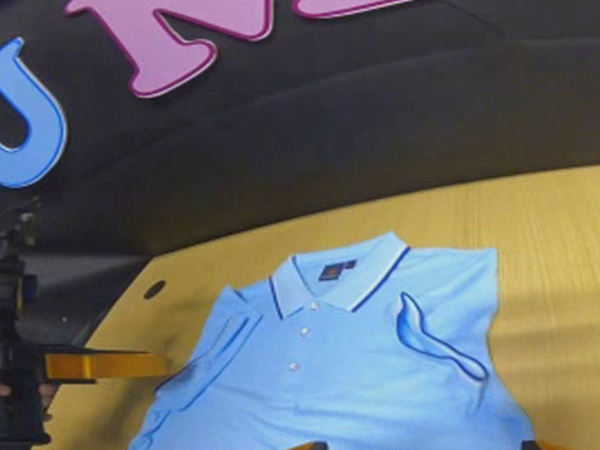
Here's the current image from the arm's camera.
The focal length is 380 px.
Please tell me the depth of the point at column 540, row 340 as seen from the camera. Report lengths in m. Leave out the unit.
0.242
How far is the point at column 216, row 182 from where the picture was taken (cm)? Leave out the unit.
58.0
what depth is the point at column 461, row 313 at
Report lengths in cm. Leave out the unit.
30.6
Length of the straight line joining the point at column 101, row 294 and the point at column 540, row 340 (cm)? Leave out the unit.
84.0
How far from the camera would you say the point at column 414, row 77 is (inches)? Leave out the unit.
14.9
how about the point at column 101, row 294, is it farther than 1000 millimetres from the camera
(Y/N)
N
